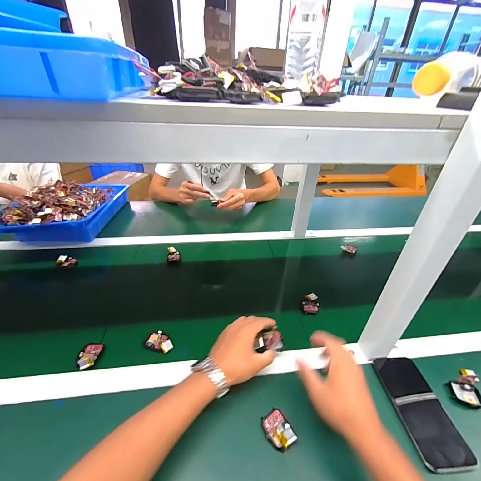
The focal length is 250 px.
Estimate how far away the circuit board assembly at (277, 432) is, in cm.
36.7
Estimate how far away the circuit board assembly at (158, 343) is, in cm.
48.5
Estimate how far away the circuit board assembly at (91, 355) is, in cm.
45.5
